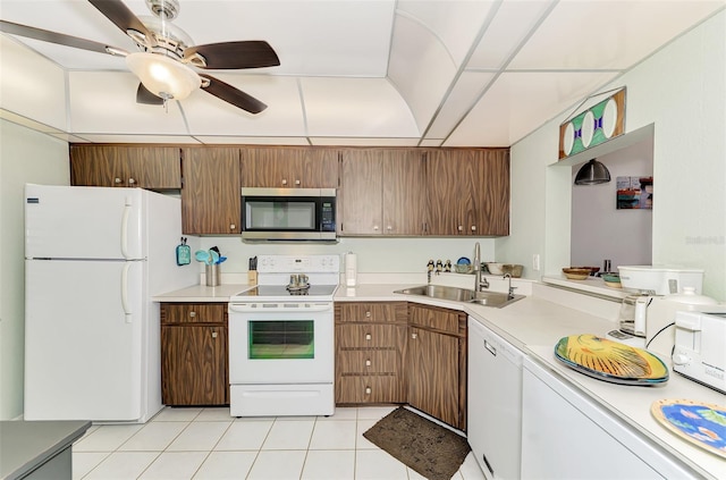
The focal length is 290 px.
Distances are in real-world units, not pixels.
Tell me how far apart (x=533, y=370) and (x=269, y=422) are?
6.26ft

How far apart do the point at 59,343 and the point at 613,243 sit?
506cm

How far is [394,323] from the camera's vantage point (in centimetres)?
231

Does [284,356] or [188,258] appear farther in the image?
[188,258]

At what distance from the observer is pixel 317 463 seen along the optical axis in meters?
1.75

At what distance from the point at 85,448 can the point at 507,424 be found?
8.58 ft

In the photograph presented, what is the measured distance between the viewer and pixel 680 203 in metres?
1.29

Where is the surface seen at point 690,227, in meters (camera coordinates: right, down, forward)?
(1.44, -0.05, 1.26)

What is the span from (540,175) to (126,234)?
3.14m

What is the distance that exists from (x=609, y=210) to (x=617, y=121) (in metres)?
1.99

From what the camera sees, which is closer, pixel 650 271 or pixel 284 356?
pixel 650 271

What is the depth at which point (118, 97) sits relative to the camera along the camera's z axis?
226 cm

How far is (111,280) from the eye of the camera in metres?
2.05

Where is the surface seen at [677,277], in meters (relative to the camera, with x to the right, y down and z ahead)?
(1.32, 0.16, 1.20)

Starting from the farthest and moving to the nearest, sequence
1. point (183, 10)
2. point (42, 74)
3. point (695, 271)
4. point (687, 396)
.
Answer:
point (42, 74) > point (183, 10) > point (695, 271) > point (687, 396)

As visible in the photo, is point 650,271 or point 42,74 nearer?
point 650,271

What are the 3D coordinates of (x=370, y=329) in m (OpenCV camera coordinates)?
(0.06, 0.72, 2.30)

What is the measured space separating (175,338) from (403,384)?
1.86 metres

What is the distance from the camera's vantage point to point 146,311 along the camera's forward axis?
214 centimetres

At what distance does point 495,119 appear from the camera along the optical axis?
212 cm

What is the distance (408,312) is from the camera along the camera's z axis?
7.57ft

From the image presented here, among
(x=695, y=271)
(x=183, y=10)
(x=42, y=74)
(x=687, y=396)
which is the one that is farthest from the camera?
(x=42, y=74)

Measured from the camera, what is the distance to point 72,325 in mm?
2041
